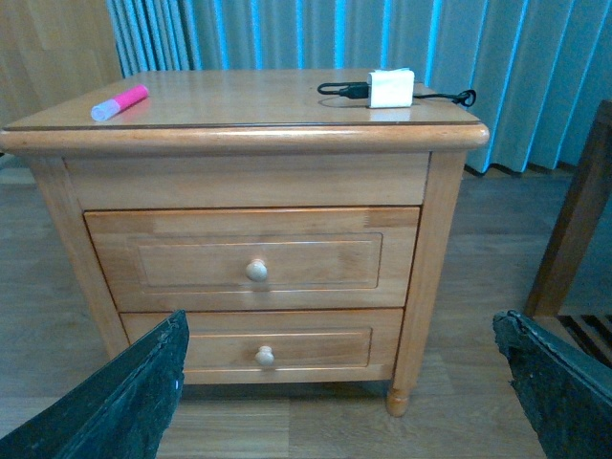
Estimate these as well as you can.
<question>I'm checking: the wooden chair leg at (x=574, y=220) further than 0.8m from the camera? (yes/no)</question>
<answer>No.</answer>
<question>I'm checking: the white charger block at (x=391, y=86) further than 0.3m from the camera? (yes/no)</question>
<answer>Yes.</answer>
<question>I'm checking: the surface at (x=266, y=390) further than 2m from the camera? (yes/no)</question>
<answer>No.</answer>
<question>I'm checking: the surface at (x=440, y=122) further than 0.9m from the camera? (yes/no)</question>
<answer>No.</answer>
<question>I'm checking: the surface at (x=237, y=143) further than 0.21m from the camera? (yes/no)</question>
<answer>Yes.</answer>
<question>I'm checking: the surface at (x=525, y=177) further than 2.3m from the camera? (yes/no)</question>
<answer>No.</answer>
